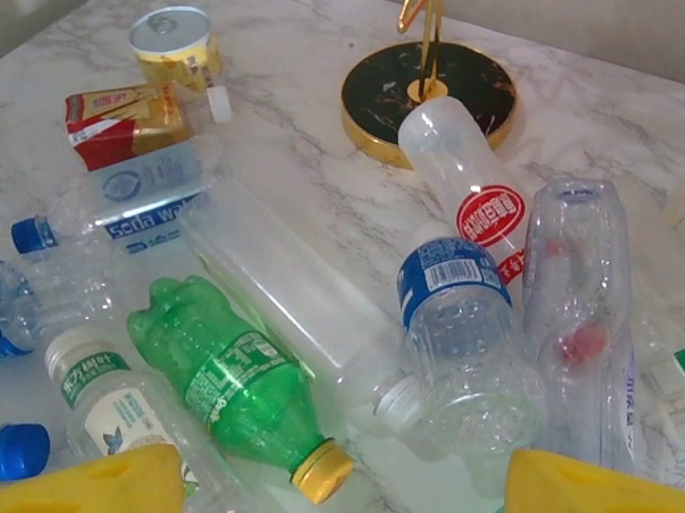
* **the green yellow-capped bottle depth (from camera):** 27cm.
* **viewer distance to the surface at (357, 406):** 30cm.
